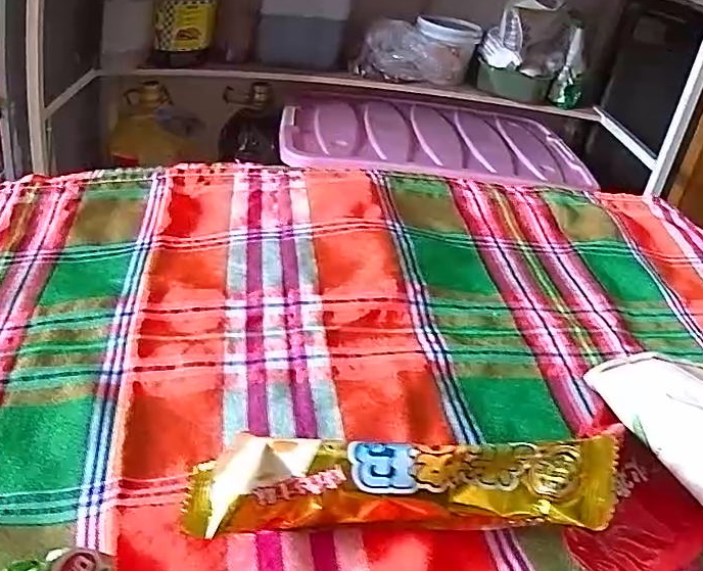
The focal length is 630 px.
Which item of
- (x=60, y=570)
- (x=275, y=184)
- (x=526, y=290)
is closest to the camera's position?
(x=60, y=570)

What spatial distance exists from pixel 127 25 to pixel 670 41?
1050 millimetres

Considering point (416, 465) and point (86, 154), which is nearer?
point (416, 465)

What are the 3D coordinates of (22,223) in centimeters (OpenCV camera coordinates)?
(-19.4, -4.7, 33.5)

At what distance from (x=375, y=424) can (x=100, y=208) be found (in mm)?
223

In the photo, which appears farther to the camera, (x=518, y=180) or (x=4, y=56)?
(x=518, y=180)

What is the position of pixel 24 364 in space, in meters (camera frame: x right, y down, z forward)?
(-0.141, 0.025, 0.242)

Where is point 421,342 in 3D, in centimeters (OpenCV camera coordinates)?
(3.1, 2.5, 27.4)

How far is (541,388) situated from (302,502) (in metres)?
0.131

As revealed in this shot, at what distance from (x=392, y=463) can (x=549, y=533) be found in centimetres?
6.9

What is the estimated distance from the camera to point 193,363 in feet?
0.814

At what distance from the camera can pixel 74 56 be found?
0.972 m

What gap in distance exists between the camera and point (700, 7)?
3.651 feet

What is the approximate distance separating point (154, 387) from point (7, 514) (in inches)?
3.00

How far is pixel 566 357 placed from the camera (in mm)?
280

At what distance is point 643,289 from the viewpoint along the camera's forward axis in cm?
34.4

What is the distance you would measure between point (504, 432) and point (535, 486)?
0.211 ft

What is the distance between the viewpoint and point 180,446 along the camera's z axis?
21.2cm

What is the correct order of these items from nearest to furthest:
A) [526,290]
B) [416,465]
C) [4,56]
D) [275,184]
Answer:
[416,465]
[526,290]
[275,184]
[4,56]

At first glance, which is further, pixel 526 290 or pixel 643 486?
pixel 526 290

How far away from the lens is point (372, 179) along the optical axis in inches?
15.34

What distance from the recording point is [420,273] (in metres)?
0.318

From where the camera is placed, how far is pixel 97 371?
0.241 m
